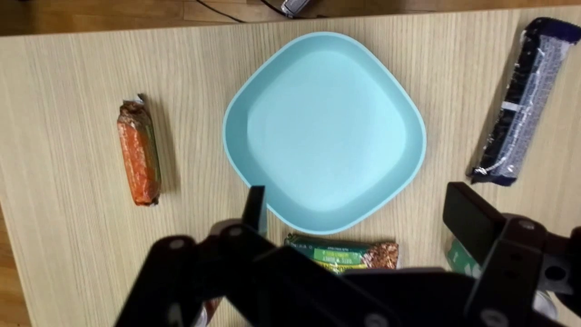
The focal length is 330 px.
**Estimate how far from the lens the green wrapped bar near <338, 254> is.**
0.373 meters.

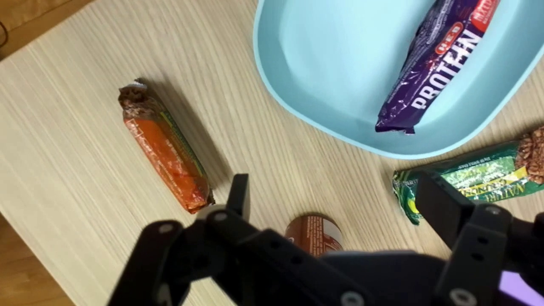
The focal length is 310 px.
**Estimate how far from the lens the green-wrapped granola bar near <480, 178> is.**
0.244 meters.

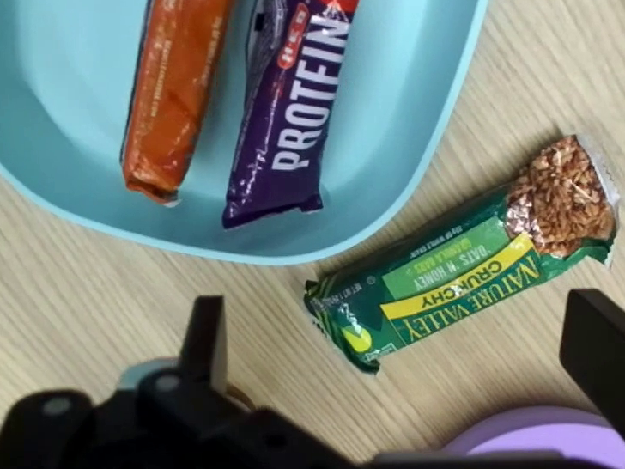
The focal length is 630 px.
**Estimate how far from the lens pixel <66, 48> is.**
0.249 meters.

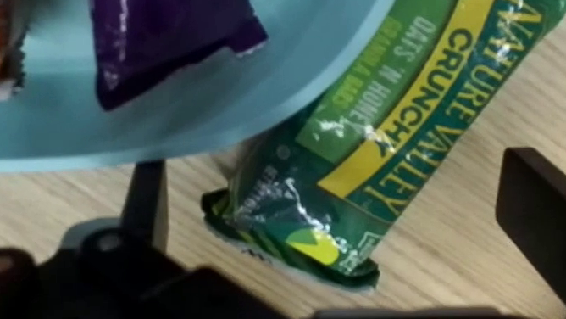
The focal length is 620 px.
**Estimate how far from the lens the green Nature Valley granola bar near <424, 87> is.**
0.149 meters.

